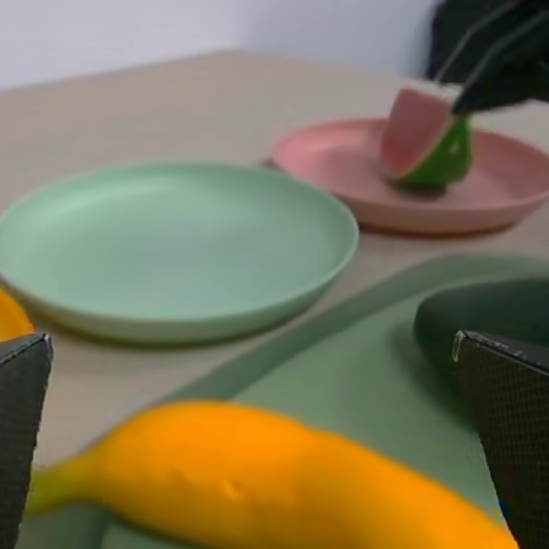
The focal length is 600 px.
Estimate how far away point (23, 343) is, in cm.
9.2
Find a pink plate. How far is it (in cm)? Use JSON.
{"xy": [513, 178], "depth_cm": 38.7}
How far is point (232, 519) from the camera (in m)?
0.150
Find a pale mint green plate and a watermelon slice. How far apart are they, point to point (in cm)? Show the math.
Pale mint green plate: at (269, 230), depth ≈ 33.9 cm
Watermelon slice: at (427, 142), depth ≈ 35.7 cm
Gap in the image plane ≈ 11.3 cm
Depth gap = 35.7 - 33.9 = 1.8 cm
Straight-line distance = √(gap in the image plane² + depth gap²) = √(11.3² + 1.8²) = 11.4 cm
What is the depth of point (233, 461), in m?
0.154
